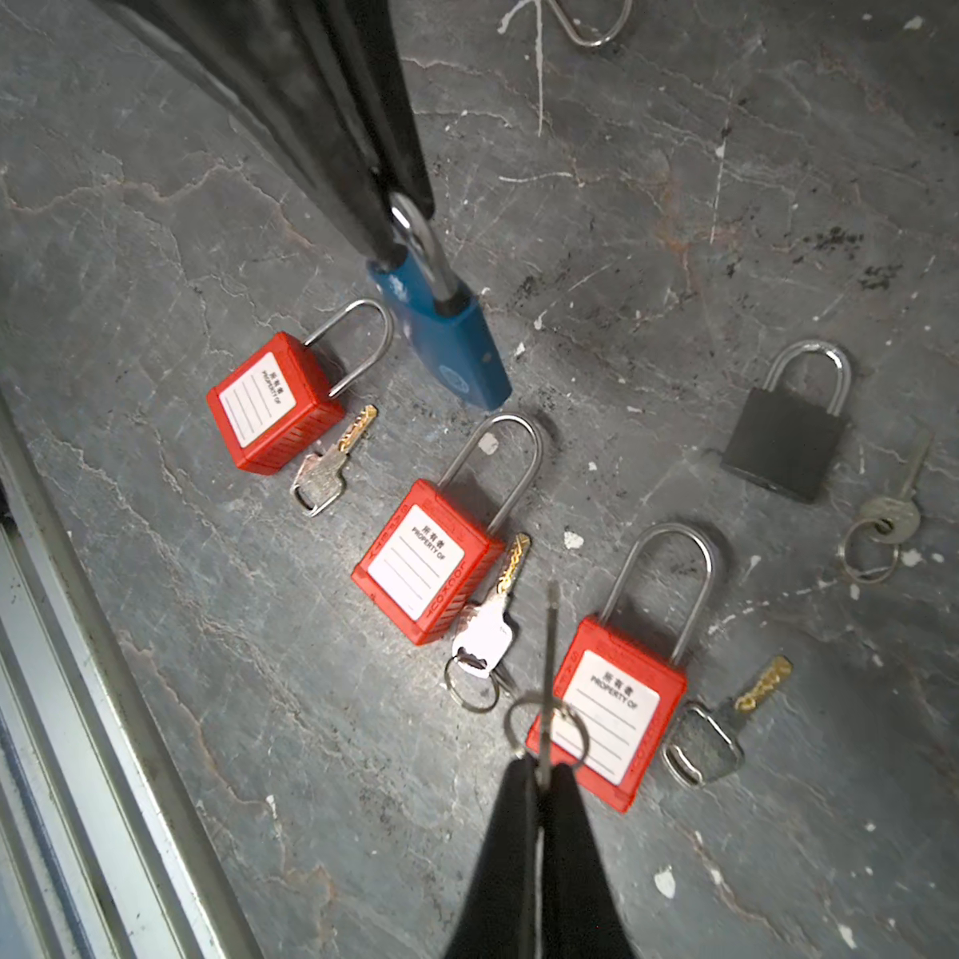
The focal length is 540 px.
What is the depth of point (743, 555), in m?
0.190
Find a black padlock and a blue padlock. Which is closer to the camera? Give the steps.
Black padlock: pixel (785, 443), depth ≈ 18.0 cm
Blue padlock: pixel (449, 332), depth ≈ 12.9 cm
Compare the depths: 12.9 < 18.0
Answer: blue padlock
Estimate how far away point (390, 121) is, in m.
0.101
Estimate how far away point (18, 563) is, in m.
0.277
